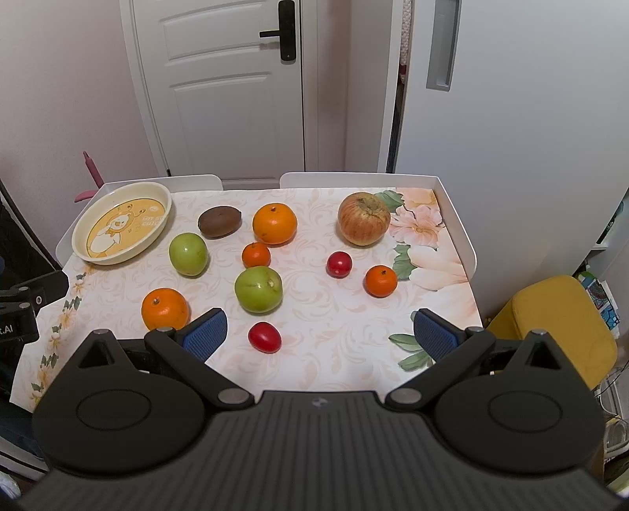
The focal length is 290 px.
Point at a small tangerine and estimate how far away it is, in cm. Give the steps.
Position in the image: (256, 254)
Edge pixels: (241, 255), (270, 253)
Span in the image = sqrt((270 - 241)^2 + (255 - 253)^2) = 29 px
True span: about 3.8 cm
Distance = focal length * true span / span in the image = 290 * 3.8 / 29 = 38.0 cm
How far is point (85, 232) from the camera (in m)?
0.410
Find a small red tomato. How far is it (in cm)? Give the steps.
Position in the image: (264, 337)
Edge pixels: (253, 326), (278, 351)
Span in the image = sqrt((278 - 253)^2 + (351 - 326)^2) = 35 px
True span: about 3.7 cm
Distance = focal length * true span / span in the image = 290 * 3.7 / 35 = 30.7 cm
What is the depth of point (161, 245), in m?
0.413
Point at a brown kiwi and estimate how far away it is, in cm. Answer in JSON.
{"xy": [219, 222], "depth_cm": 40.7}
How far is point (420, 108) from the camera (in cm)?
46.3
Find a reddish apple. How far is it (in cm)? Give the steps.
Position in the image: (364, 218)
Edge pixels: (356, 245), (370, 193)
Span in the image = sqrt((370 - 356)^2 + (245 - 193)^2) = 54 px
True span: about 7.5 cm
Distance = focal length * true span / span in the image = 290 * 7.5 / 54 = 40.3 cm
